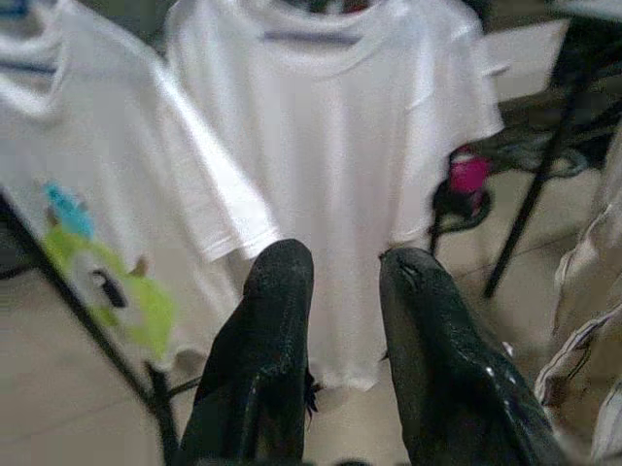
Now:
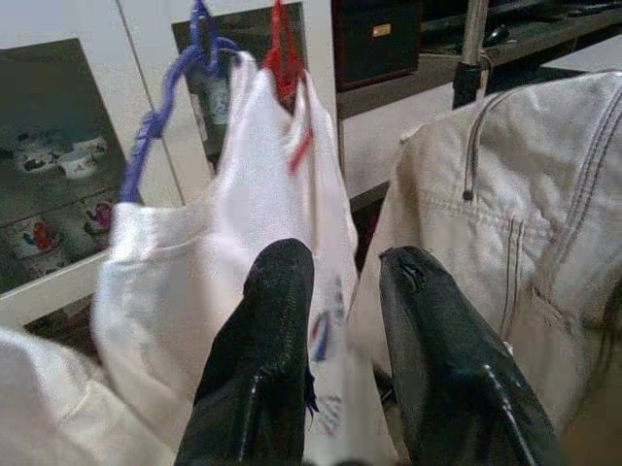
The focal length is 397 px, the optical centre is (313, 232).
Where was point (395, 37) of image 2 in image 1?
out of view
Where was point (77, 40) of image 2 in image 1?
out of view
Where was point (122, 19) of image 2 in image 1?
out of view
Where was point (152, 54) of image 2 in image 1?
out of view
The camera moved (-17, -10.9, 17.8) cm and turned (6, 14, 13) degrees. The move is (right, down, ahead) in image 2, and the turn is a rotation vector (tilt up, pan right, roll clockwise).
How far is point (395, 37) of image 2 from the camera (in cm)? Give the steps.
Same point in image 1: out of view, so can't triangulate
Depth ~ 88.3 cm
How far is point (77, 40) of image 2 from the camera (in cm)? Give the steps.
Same point in image 1: out of view, so can't triangulate
Depth ~ 48.6 cm
